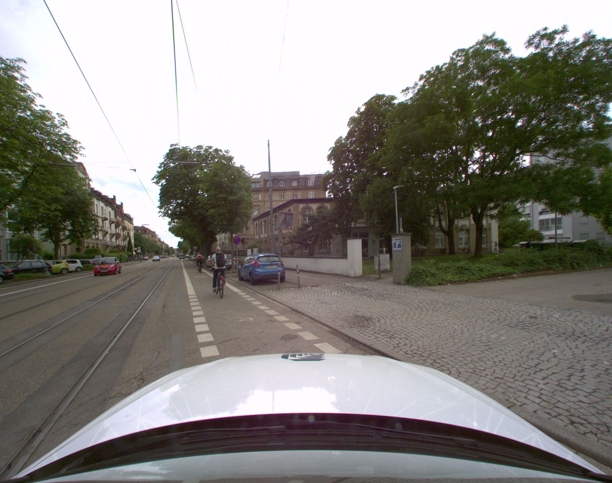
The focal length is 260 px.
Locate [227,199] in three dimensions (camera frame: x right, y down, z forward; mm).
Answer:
(-5651, -2995, 18943)

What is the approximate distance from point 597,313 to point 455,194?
9626 millimetres

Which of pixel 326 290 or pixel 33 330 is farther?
pixel 326 290

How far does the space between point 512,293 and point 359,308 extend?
4513 mm

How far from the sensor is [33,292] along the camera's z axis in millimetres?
11545

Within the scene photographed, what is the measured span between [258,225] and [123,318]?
4364cm

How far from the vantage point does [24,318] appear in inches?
243

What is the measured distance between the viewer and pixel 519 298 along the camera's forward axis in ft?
22.6

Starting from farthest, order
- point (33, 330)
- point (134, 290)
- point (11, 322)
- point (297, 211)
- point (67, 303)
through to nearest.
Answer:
point (297, 211)
point (134, 290)
point (67, 303)
point (11, 322)
point (33, 330)

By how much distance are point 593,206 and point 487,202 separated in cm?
468

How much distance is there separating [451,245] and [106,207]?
83485 millimetres

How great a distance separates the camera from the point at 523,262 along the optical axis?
1240cm

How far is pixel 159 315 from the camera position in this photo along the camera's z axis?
6.27 m

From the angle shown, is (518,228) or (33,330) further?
(518,228)

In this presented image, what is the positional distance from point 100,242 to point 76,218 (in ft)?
139

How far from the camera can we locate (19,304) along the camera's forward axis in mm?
8348

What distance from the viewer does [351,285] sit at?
34.6 feet

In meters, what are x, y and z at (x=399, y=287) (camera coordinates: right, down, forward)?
(3.31, 1.61, 9.33)

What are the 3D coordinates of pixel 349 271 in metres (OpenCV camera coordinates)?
(2.16, 1.50, 13.16)

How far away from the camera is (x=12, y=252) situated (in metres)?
36.3

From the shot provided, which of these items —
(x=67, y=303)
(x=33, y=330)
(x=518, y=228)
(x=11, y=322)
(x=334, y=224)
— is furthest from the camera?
(x=518, y=228)

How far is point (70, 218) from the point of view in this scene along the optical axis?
29933 millimetres

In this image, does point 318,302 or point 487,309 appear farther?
point 318,302
